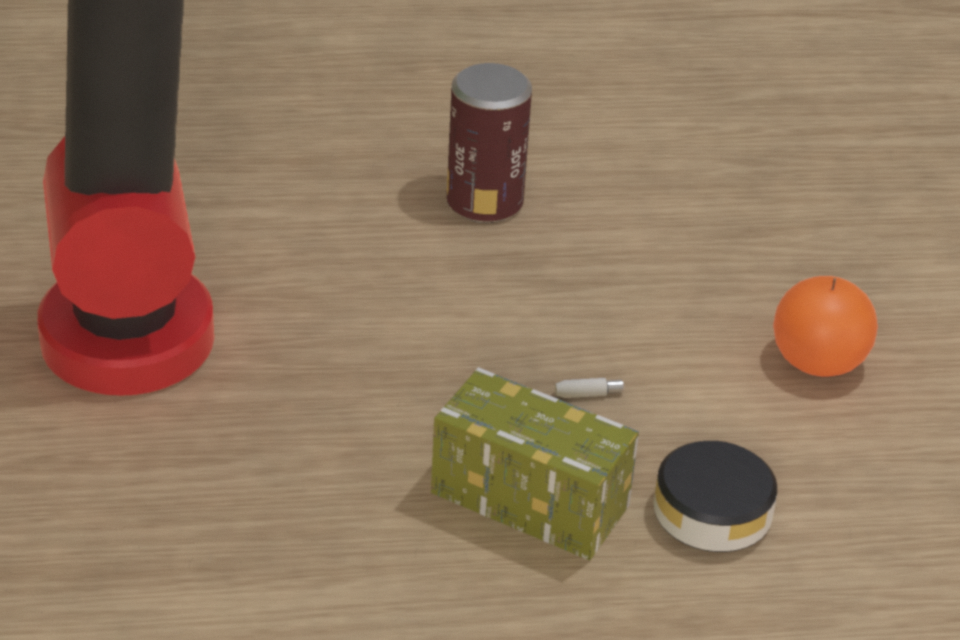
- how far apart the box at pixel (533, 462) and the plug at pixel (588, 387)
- 0.16 m
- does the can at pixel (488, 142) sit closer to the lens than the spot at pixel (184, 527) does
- no
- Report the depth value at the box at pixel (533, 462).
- 1.35 m
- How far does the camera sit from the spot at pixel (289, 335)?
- 1.55 m
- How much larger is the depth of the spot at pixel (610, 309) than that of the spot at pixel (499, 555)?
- 0.21 m
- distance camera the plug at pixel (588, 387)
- 1.50 m
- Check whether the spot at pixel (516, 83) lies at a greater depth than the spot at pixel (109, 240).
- yes
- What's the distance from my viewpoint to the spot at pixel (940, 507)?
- 1.44 m
